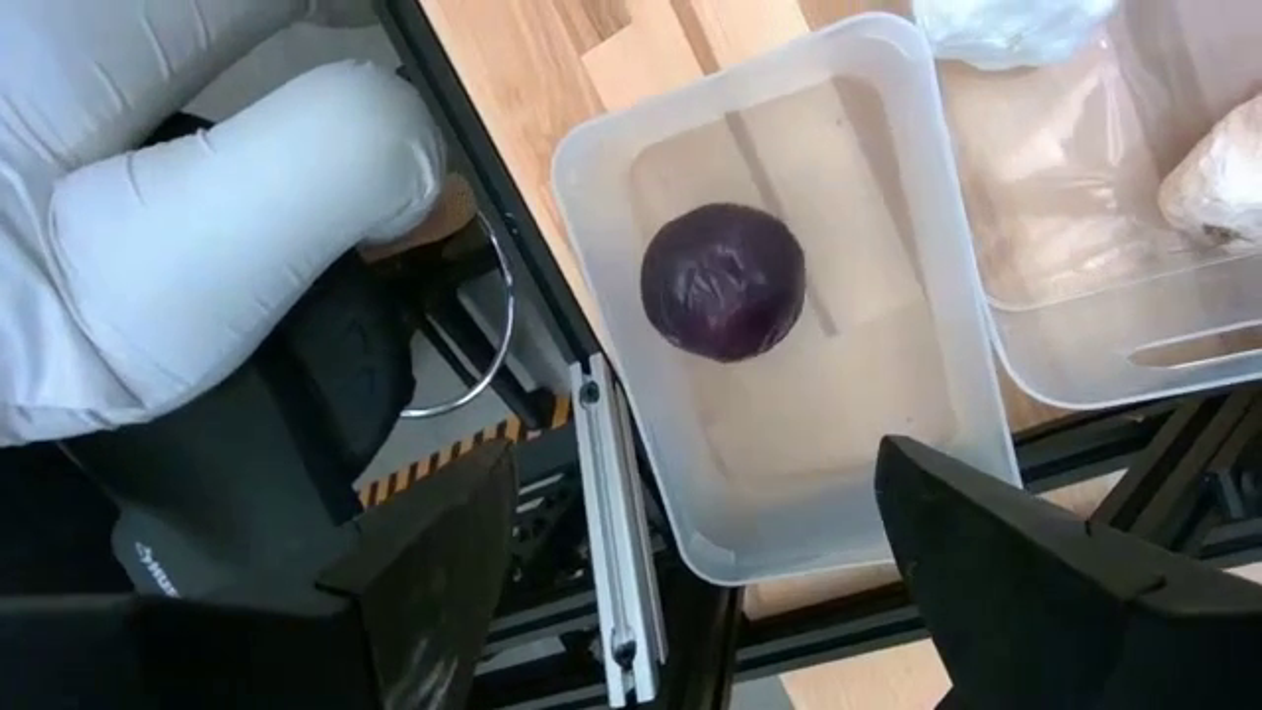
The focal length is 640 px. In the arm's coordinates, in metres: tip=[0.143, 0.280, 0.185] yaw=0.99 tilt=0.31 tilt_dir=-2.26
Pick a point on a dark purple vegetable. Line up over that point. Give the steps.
Dark purple vegetable: pixel (724, 263)
Where the gripper would land: (780, 292)
Offset right in the image: about -0.021 m
Offset up in the image: about 0.010 m
Image right, in the arm's axes = (cos(yaw), sin(yaw)) = (cos(0.99), sin(0.99)) = (0.549, 0.836)
Image up, in the arm's axes = (-sin(yaw), cos(yaw)) = (-0.836, 0.549)
Move = offset right * image right + offset up * image up = -0.021 * (0.549, 0.836) + 0.010 * (-0.836, 0.549) = (-0.020, -0.012) m
Target = tip + move = (0.143, 0.280) + (-0.020, -0.012) = (0.123, 0.268) m
Distance to move = sqrt((-0.020)^2 + (-0.012)^2) = 0.023 m
Already lined up (within 0.02 m)? 0.023 >= 0.02, so no
